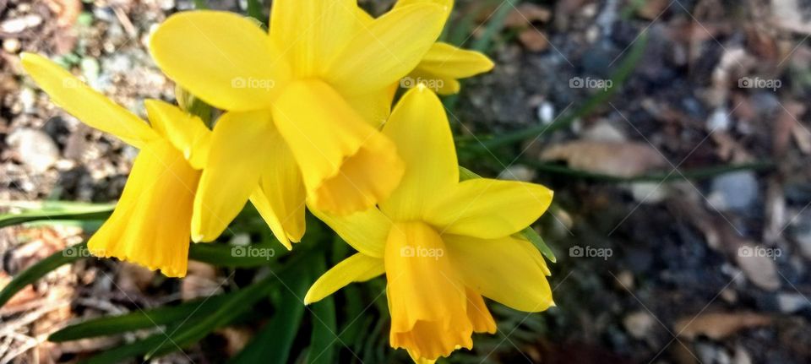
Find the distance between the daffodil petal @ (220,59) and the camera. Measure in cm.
20.3
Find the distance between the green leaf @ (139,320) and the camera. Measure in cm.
27.0
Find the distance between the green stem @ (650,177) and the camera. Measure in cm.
33.9
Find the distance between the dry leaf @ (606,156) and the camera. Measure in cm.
38.1
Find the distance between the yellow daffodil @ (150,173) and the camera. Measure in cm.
21.6
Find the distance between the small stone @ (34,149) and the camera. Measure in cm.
34.0
